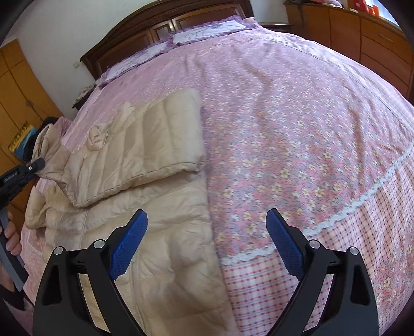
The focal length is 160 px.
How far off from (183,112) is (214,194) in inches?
4.96

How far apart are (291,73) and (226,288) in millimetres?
435

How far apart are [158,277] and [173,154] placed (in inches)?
5.28

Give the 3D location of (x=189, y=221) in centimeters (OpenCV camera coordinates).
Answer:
(-1.6, 5.1, 15.3)

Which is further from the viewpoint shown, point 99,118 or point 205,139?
point 99,118

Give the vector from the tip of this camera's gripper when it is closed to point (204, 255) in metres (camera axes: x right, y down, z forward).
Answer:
(-0.003, 0.040, -0.002)

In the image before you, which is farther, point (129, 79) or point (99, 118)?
point (129, 79)

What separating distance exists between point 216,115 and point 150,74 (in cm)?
60.3

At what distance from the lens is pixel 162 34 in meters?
1.177

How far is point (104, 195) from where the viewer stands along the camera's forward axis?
206mm

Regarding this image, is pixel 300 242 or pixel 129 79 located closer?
pixel 300 242

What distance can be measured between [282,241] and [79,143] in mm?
671

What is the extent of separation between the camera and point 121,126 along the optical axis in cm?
31.9

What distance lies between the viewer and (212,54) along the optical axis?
1.882ft

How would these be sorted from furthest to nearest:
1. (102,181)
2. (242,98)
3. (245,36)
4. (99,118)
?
1. (245,36)
2. (99,118)
3. (242,98)
4. (102,181)

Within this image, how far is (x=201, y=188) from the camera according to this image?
178 mm

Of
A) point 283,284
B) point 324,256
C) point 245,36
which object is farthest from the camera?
point 245,36

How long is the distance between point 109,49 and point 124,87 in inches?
48.49

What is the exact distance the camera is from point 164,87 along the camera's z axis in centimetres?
45.4

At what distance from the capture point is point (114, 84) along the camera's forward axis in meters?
0.899

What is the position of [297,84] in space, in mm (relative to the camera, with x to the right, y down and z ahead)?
(193, -178, 263)

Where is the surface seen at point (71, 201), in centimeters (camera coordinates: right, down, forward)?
(-26.7, 6.4, 23.2)

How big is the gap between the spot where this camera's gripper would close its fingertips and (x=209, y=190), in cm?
5.4

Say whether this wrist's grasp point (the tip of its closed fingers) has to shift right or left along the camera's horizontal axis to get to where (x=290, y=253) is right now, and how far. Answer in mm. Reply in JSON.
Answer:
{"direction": "right", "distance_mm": 44}

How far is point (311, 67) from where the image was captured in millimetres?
302

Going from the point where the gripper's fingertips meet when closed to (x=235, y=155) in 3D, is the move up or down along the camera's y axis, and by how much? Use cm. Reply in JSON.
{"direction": "up", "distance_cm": 5.4}

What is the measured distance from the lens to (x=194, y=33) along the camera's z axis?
1.025 metres
